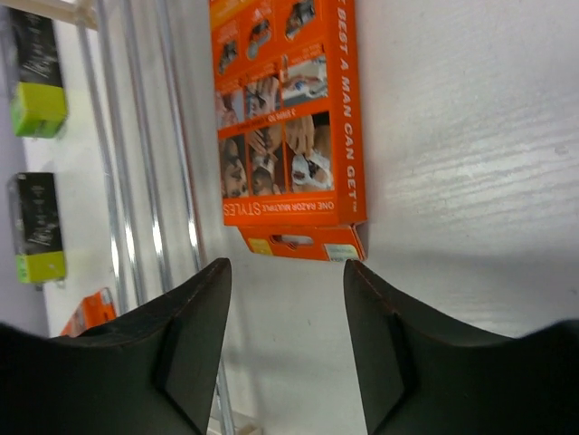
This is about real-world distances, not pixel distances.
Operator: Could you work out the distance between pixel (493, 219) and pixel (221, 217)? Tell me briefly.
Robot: Close to 19.3 cm.
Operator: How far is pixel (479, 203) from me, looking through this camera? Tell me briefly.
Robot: I'd estimate 15.1 cm.
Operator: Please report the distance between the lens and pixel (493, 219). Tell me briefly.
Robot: 14.8 cm or so.
